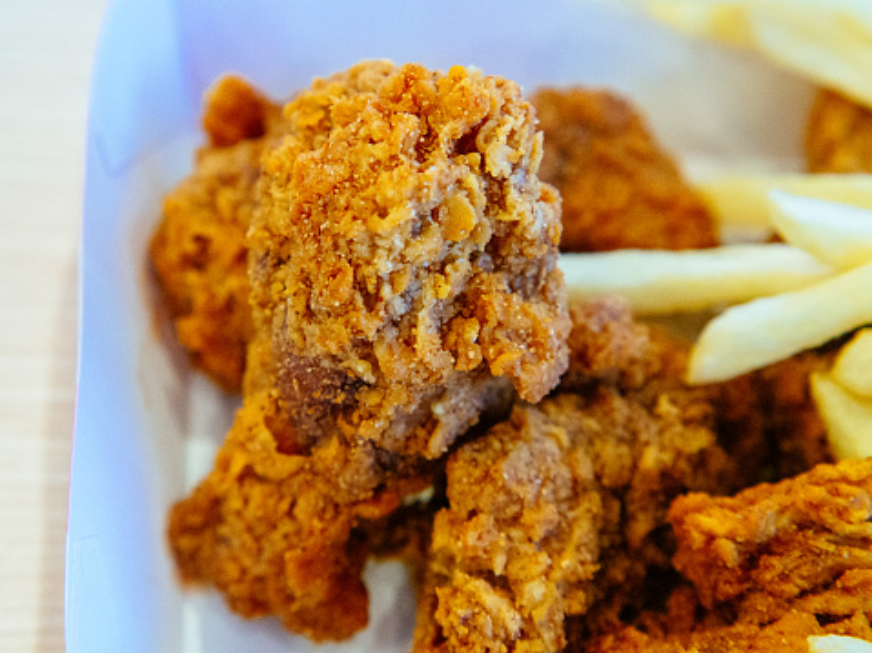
The french fry at (690, 277) is how far from the camera?

0.213 m.

I want to know how far the fried chicken piece at (372, 330) is from the camera.

0.160 m.

Find the depth of point (840, 70).

0.238 m.

Work out how far point (627, 30) is from the camera's viewpoint.

0.258 m.

Please determine how far apart the fried chicken piece at (372, 330) and the french fry at (690, 277) are.

0.076 m.

Is point (849, 253) at less than 0.26 m from the camera? Write 1 for yes and 0 for no.

1

Can you tell how far point (699, 442) is from the camera?

0.197 m.

